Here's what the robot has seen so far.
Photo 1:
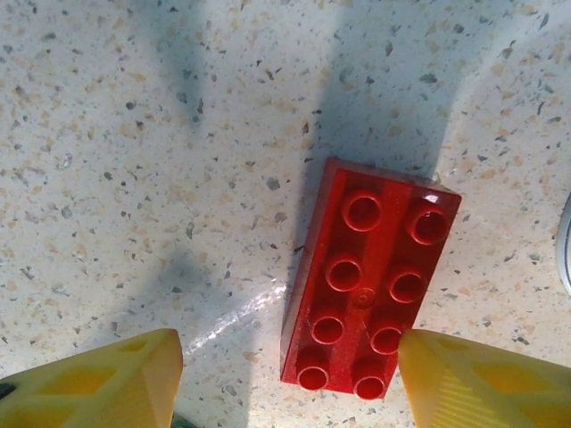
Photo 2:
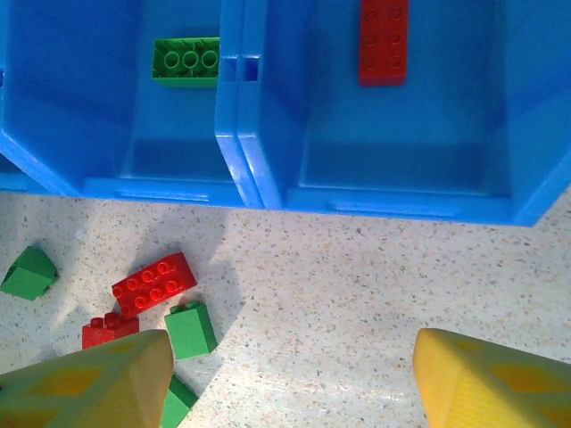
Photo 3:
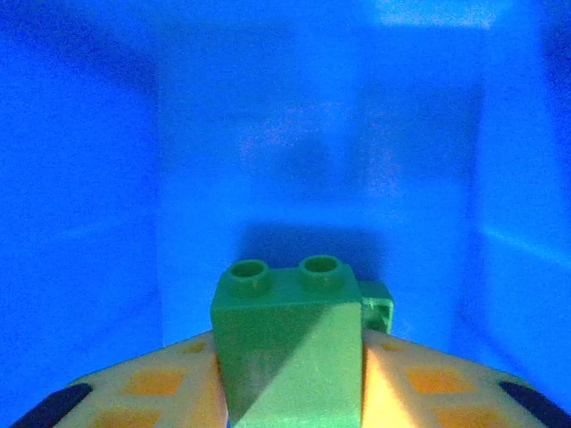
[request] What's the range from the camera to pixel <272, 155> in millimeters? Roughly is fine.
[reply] 138
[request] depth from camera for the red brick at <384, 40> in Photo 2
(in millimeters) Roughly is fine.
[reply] 233
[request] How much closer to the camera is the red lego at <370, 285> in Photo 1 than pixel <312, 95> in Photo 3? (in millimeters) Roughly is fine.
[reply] 40
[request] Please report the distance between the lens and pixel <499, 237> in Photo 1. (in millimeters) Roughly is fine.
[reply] 107
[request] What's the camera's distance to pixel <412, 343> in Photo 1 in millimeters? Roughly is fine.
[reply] 87
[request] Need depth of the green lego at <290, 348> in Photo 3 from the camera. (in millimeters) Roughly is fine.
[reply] 77
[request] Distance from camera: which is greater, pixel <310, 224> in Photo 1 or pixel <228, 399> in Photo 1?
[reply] pixel <228, 399> in Photo 1
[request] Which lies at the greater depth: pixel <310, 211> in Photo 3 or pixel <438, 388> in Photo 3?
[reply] pixel <310, 211> in Photo 3
